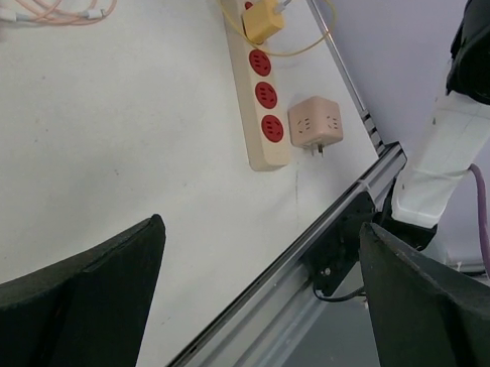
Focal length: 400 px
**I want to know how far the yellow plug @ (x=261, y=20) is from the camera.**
Estimated at 48.8 centimeters.

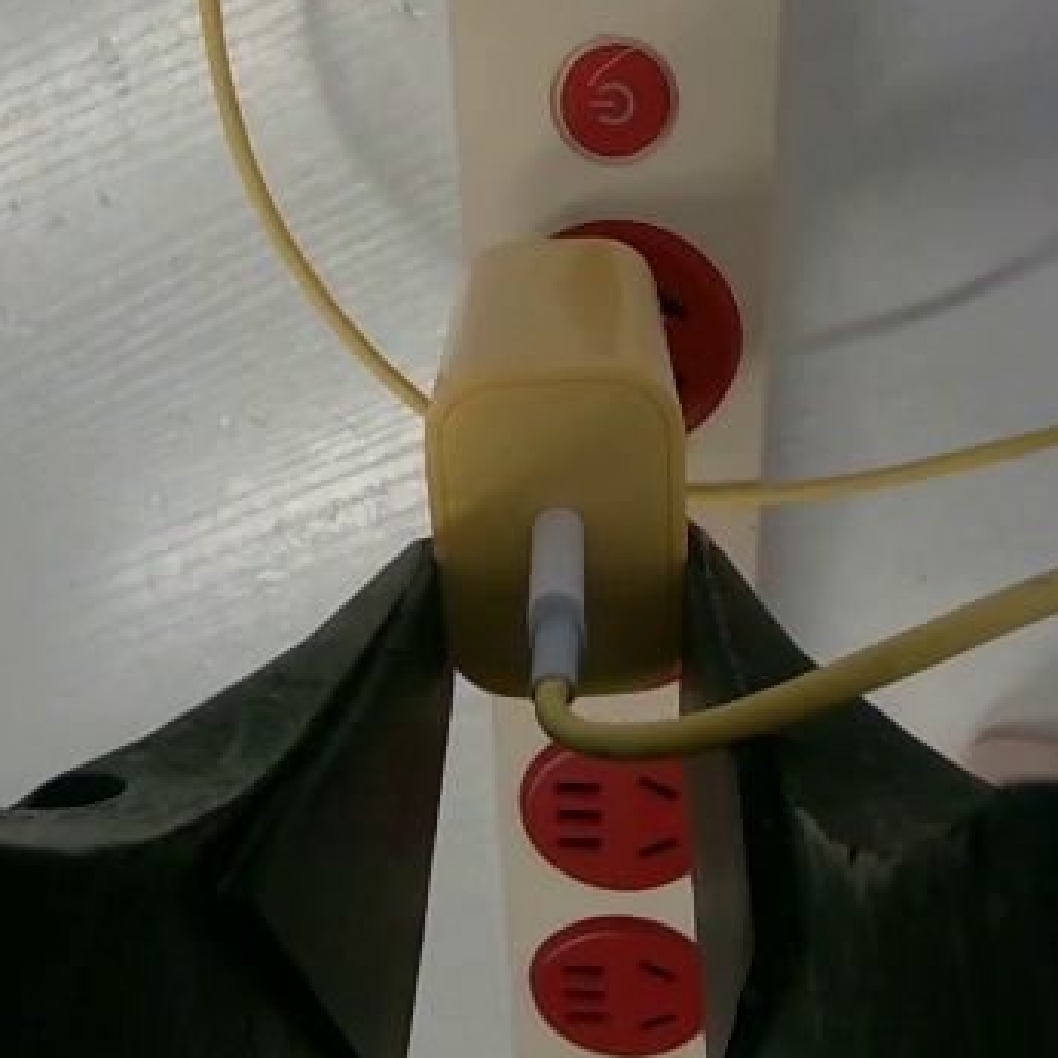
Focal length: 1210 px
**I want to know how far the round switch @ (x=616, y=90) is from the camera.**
Estimated at 16.5 centimeters.

